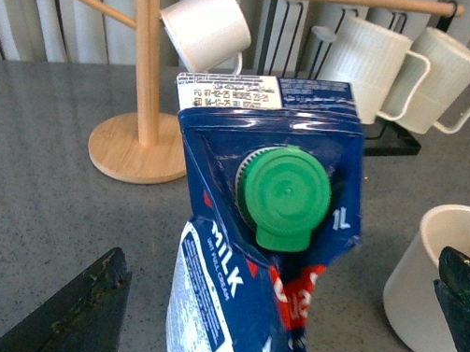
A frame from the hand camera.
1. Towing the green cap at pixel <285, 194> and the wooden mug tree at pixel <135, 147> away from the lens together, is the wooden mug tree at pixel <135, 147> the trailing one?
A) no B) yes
A)
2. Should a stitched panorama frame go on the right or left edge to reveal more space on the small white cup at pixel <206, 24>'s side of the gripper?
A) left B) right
A)
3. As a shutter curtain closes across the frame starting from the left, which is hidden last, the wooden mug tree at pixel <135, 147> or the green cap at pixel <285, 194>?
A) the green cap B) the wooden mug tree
A)
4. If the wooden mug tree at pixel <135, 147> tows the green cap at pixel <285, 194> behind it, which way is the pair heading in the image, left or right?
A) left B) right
A)
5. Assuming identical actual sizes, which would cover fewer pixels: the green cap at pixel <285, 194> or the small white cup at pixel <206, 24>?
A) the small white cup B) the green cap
A)
